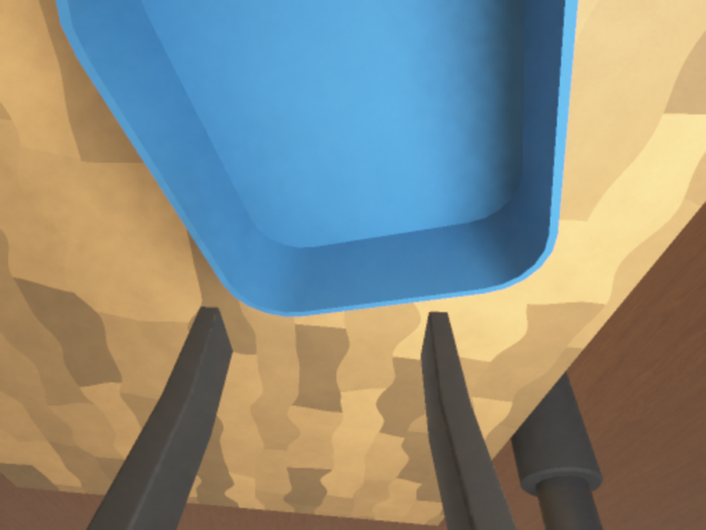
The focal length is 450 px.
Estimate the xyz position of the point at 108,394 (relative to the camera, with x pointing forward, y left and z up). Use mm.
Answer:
(458, 251, -132)

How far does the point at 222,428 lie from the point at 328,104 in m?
0.40

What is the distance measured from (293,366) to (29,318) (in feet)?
0.73

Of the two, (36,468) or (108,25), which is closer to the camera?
(108,25)

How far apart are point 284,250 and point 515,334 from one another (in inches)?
7.78

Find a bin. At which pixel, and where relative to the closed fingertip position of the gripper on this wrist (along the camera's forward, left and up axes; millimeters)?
(345, 138), offset (115, -4, 88)

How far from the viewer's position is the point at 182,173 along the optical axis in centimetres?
21.5

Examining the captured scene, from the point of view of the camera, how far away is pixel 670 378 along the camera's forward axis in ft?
5.34

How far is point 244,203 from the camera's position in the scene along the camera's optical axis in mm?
277

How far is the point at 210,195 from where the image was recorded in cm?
23.8

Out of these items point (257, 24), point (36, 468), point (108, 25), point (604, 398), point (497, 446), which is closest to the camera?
point (108, 25)

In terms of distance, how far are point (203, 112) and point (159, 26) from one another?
43 millimetres

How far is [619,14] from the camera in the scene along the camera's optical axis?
0.651 feet

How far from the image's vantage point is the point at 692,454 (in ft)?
6.69

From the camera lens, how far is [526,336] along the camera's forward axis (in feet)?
1.18

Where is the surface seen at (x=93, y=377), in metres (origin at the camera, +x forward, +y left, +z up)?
(0.436, 0.254, -0.110)

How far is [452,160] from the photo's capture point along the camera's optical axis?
249mm

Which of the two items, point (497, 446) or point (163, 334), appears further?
point (497, 446)
